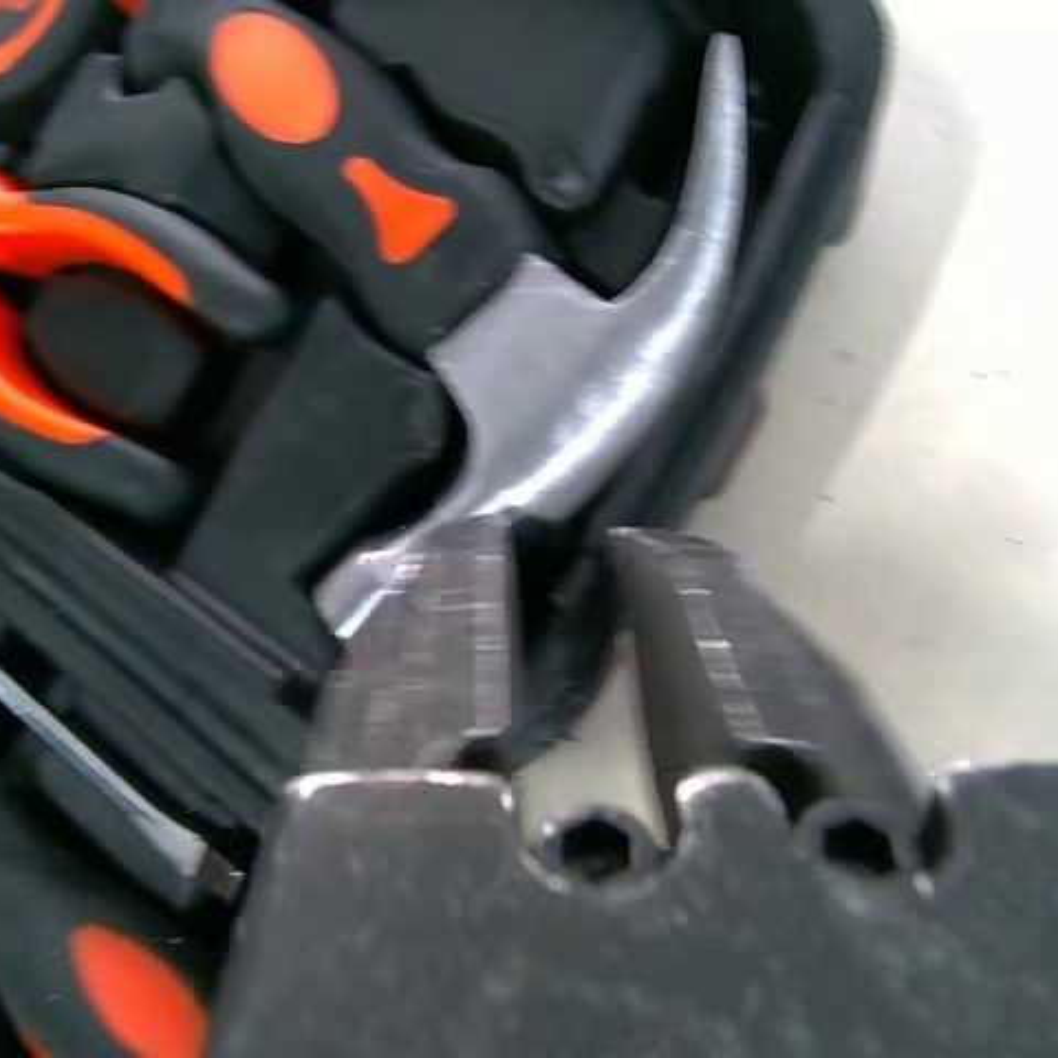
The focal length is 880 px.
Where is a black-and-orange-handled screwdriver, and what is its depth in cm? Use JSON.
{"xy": [426, 230], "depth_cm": 13.3}
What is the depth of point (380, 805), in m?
0.064
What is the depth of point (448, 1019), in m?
0.048
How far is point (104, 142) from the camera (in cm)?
16.6
